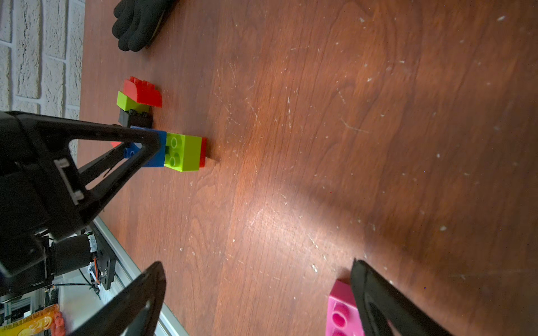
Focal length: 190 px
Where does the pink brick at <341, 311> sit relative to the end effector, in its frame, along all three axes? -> 4.6 cm right / 2.9 cm down / 0.1 cm back.
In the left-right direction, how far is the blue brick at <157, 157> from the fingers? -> 9.8 cm left.
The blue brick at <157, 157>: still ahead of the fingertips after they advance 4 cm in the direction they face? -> Yes.
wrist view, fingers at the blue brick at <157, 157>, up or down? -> Up.
